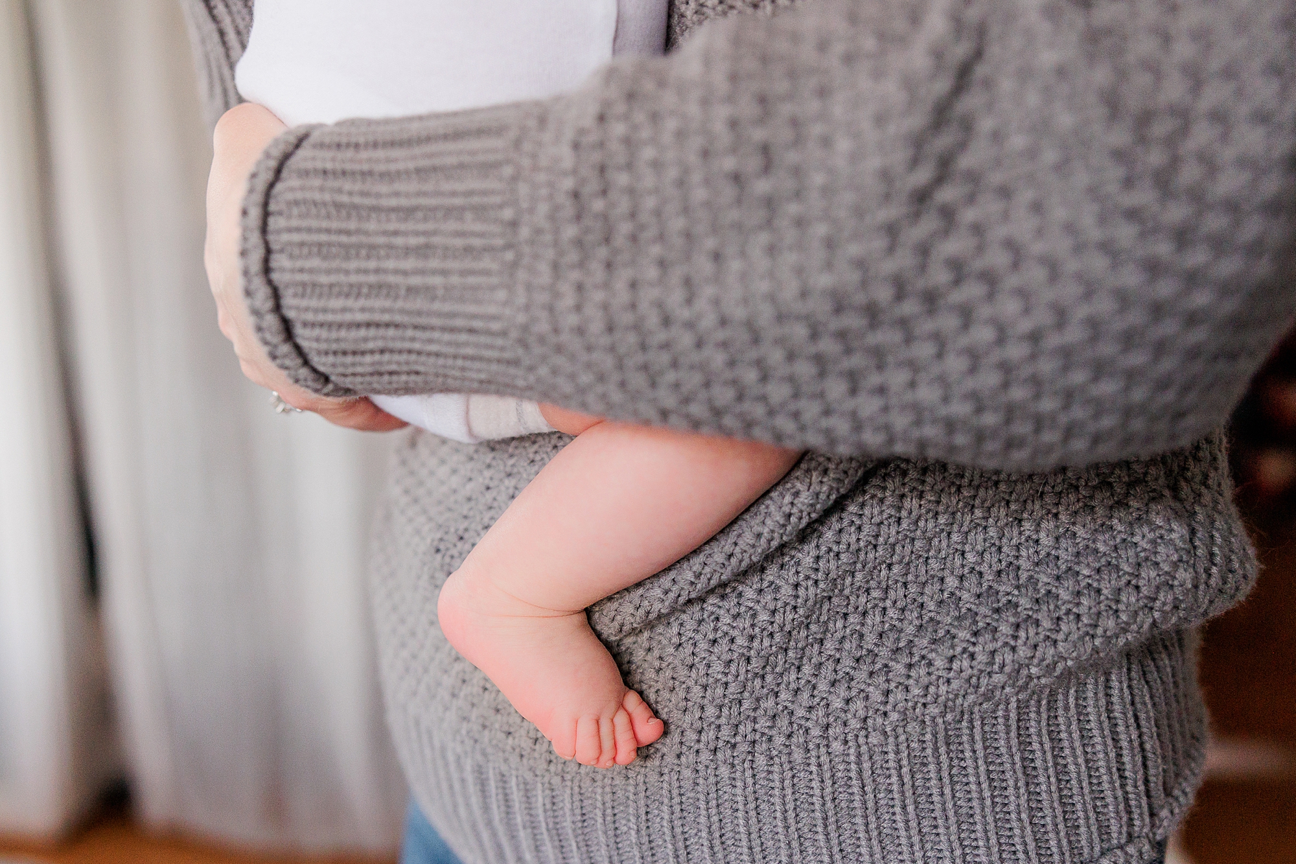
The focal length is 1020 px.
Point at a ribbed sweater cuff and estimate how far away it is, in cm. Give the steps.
Pixel: (385, 255)
Edges: (348, 395), (421, 120)
Size in the image = sqrt((421 - 348)**2 + (395 - 120)**2) = 285 px
Real size ~ 10.0 cm
Depth = focal length * real size / size in the image = 1020 * 10.0 / 285 = 35.8 cm
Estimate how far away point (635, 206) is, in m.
0.317
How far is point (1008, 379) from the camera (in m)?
0.304
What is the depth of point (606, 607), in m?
0.438
